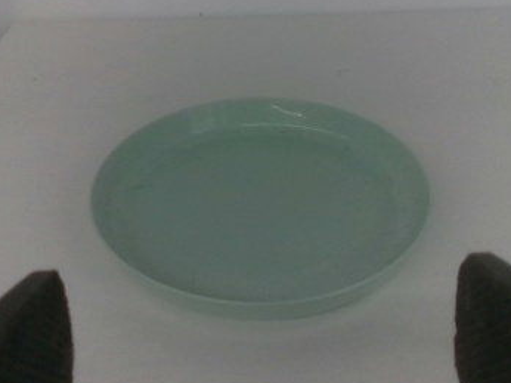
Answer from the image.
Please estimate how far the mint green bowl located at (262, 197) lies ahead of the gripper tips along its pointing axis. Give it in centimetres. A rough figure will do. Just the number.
25

